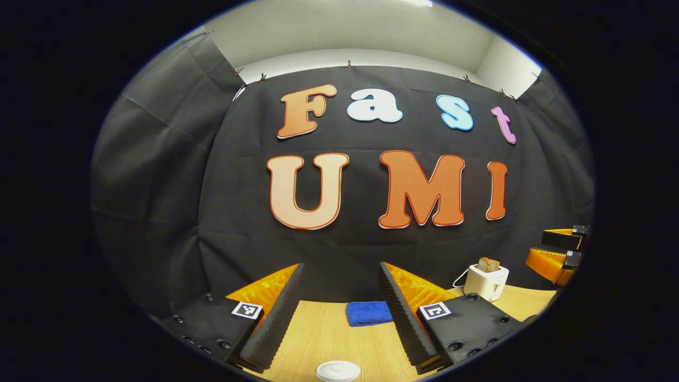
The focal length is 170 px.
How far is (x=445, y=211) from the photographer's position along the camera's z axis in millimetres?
541

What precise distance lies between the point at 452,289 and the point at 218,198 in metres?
1.146

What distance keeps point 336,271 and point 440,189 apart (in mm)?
523

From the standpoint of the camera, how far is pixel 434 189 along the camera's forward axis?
1.829 feet

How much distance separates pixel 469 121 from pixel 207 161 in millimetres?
1195

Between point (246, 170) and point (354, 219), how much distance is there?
1.591 ft

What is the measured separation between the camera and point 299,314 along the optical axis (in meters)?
0.481

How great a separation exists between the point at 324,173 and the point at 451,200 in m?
0.493

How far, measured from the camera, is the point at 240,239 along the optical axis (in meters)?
0.576

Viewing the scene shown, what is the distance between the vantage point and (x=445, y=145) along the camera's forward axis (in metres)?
0.556

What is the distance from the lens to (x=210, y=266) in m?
0.515

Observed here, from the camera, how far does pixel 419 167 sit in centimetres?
57.4

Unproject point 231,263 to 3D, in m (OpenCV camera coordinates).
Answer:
(-0.459, 0.328, 0.553)

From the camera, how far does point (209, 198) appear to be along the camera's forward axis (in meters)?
0.556

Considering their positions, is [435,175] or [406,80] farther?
[406,80]

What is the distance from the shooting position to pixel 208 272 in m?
0.505

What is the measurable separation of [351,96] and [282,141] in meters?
0.377

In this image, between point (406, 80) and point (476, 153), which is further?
point (406, 80)

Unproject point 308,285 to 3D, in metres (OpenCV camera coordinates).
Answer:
(-0.126, 0.408, 0.584)

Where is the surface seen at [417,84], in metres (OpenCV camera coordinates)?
(0.401, -0.661, 0.638)

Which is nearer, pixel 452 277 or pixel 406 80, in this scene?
pixel 452 277
